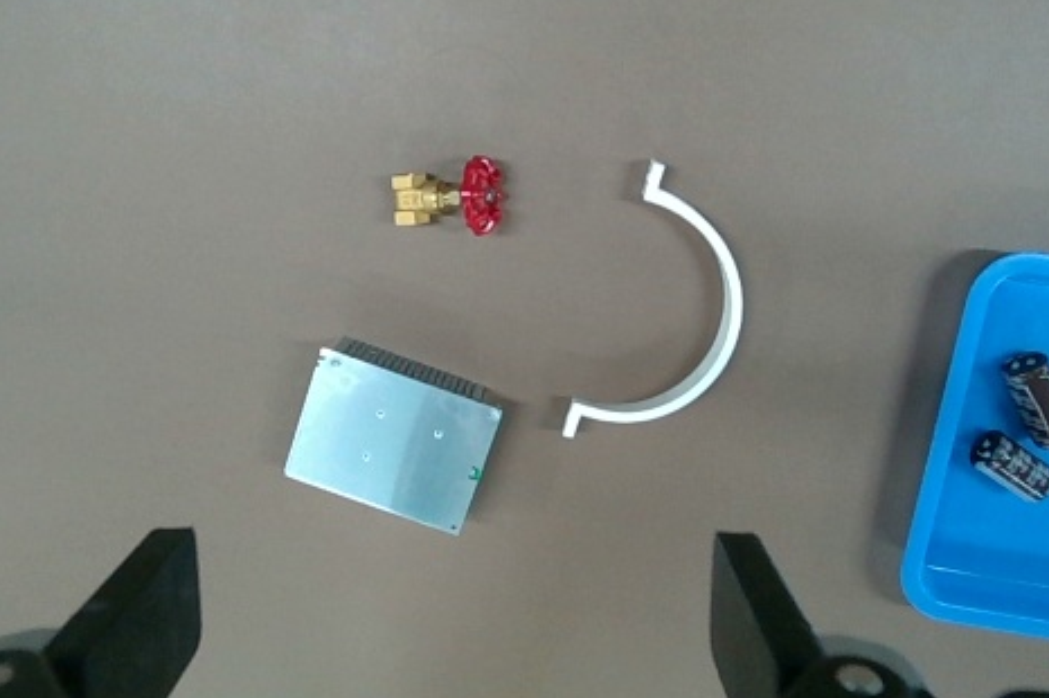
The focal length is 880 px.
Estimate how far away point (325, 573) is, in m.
0.657
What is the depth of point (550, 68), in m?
0.587
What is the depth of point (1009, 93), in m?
0.572
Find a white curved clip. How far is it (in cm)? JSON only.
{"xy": [678, 397], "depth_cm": 59.3}
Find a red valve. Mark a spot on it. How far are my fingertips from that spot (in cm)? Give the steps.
Where the fingertips would meet: at (454, 580), depth ≈ 16.4 cm
Red valve: at (485, 194), depth ≈ 56.4 cm
Forward = object depth - fingertip depth = 56.4 - 16.4 = 40.0 cm
Right of the fingertips ≈ -0.5 cm
Down from the fingertips ≈ -9.8 cm
Total distance = √(forward² + right² + down²) = √(40.0² + (-0.5)² + (-9.8)²) = 41.2 cm
